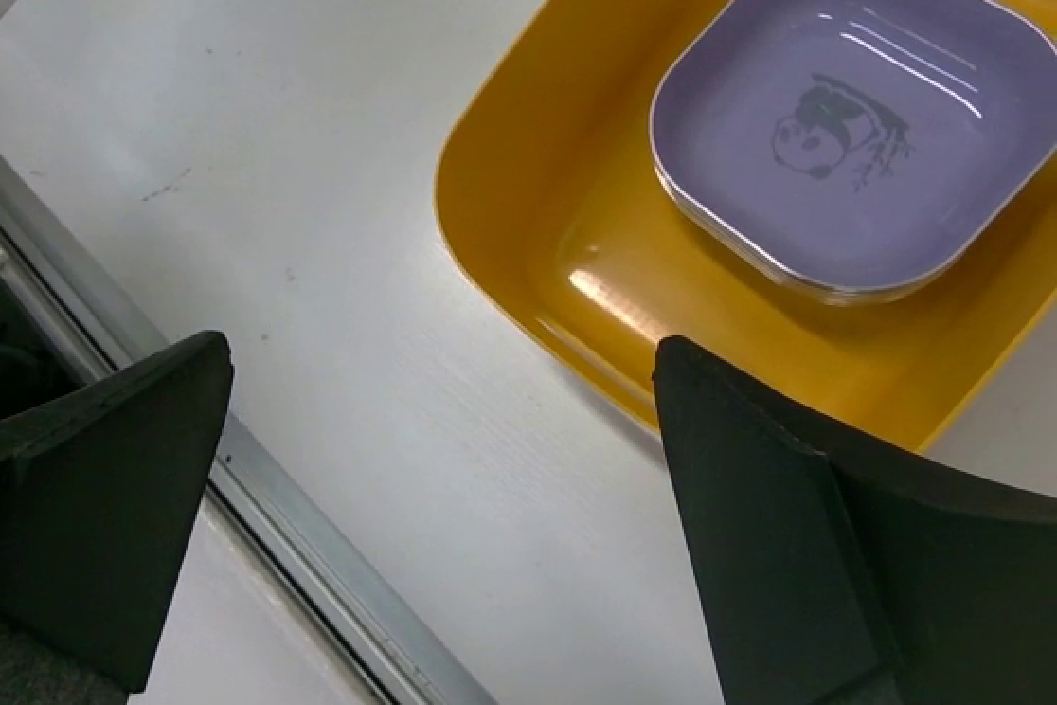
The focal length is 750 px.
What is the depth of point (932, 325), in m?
0.323
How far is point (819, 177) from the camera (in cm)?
34.3
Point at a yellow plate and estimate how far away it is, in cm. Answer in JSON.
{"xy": [557, 218], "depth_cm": 40.0}
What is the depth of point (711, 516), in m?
0.115
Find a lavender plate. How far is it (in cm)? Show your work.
Location: (860, 110)
Opposite edges: (733, 2), (982, 229)
Size in the image = √((982 − 733)² + (229 − 2)²) = 337 px
Physical size ≈ 14.6 cm
Depth = focal length × physical size / size in the image = 750 × 14.6 / 337 = 32.5 cm
